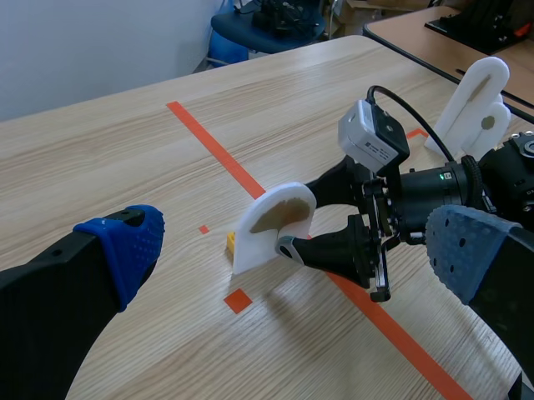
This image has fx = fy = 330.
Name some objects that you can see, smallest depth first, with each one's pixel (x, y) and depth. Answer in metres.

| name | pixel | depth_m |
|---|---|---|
| yellow block | [231, 236] | 0.344 |
| blue chair | [237, 27] | 1.455 |
| blue plastic bag | [221, 48] | 1.744 |
| cardboard box | [349, 15] | 1.865 |

